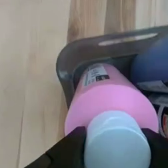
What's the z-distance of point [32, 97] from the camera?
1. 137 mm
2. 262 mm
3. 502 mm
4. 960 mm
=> 2. 262 mm
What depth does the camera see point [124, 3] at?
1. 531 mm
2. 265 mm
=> 2. 265 mm
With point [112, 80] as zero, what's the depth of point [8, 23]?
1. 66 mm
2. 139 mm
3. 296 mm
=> 2. 139 mm
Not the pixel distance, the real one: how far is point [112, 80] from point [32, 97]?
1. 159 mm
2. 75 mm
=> 1. 159 mm
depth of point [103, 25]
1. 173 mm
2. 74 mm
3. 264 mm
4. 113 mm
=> 3. 264 mm
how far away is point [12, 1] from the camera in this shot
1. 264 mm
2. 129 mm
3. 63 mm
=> 1. 264 mm
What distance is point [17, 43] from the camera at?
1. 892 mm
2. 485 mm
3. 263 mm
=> 3. 263 mm
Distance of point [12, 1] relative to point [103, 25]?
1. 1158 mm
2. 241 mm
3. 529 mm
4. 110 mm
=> 4. 110 mm
